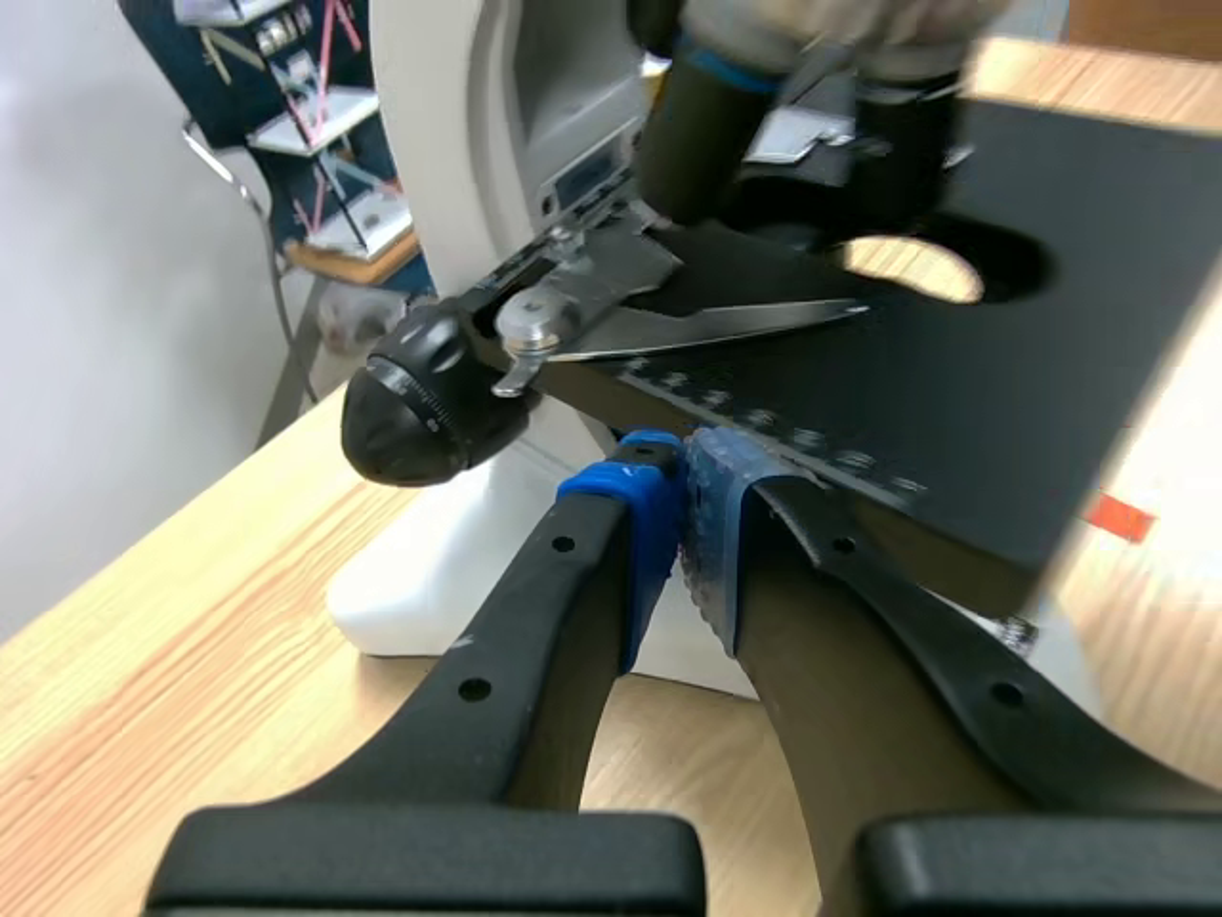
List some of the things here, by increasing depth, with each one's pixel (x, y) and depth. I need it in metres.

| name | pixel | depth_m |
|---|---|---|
| white microscope | [505, 121] | 0.183 |
| red tape piece | [1131, 524] | 0.315 |

